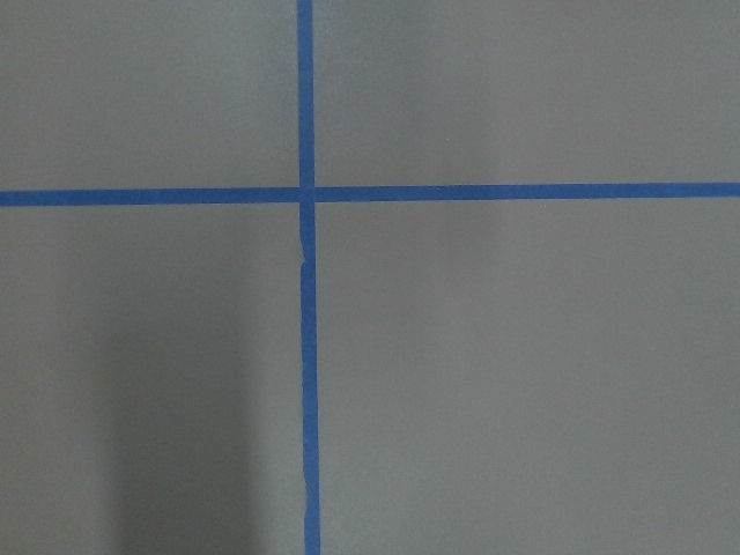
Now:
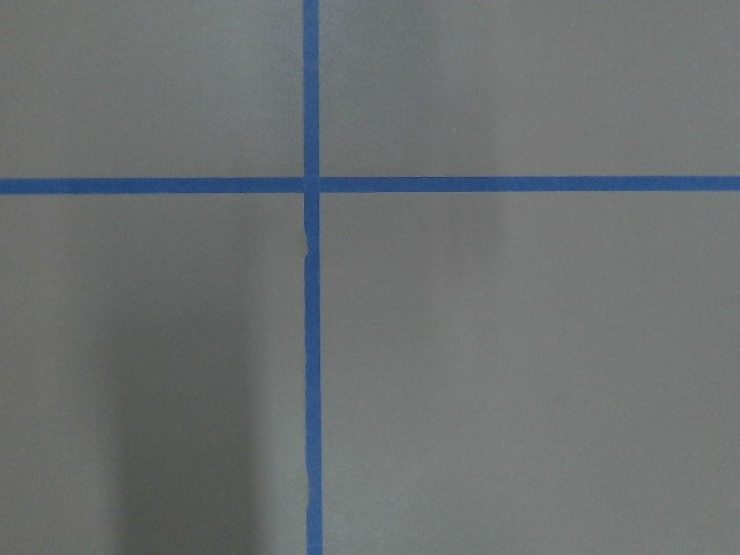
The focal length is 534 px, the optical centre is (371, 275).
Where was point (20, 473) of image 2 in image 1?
[20, 483]
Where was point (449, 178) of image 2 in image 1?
[443, 187]
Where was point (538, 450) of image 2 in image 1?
[533, 455]
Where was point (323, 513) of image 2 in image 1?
[321, 520]
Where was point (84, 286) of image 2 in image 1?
[83, 297]
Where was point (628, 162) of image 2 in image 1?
[620, 169]
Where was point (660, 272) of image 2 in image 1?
[653, 278]
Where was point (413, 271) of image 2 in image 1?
[408, 279]
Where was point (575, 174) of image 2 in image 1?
[567, 181]
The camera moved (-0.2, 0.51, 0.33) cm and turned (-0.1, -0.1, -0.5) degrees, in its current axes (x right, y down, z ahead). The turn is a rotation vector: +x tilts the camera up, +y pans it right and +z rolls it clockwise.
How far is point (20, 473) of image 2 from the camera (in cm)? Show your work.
In image 1: (20, 483)
Lens distortion: small
Corrected for the turn = (20, 483) rotated by (0.1, 0.1, 0.5) degrees = (20, 479)
Shift in y = 479 − 473 = 6 px, too small to triangulate
Depth by eye ≈ 33.1 cm
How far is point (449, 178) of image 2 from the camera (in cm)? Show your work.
In image 1: (443, 187)
Lens distortion: small
Corrected for the turn = (443, 187) rotated by (0.1, 0.1, 0.5) degrees = (445, 187)
Shift in y = 187 − 178 = 9 px, too small to triangulate
Depth by eye ≈ 35.0 cm
